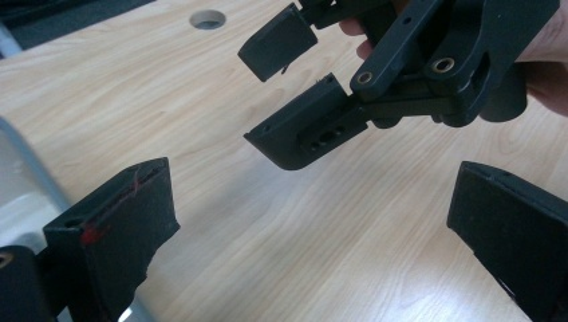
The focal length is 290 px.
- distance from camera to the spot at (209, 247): 23 centimetres.
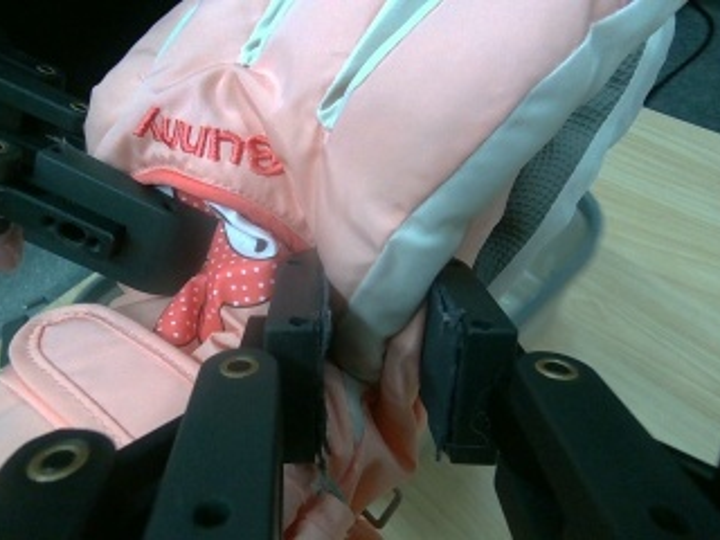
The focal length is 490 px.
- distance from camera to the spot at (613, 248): 35 centimetres.
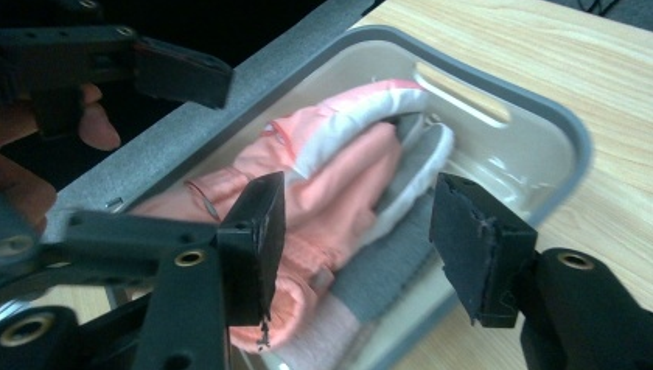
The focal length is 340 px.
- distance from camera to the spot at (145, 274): 8 centimetres.
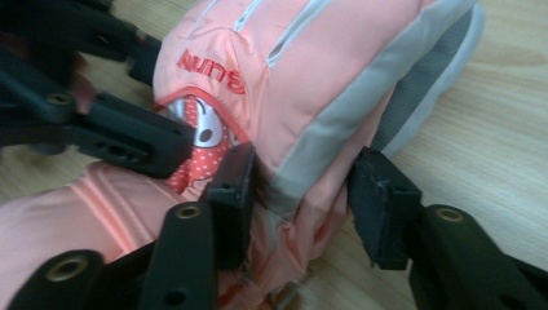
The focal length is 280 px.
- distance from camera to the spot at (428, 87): 11 centimetres.
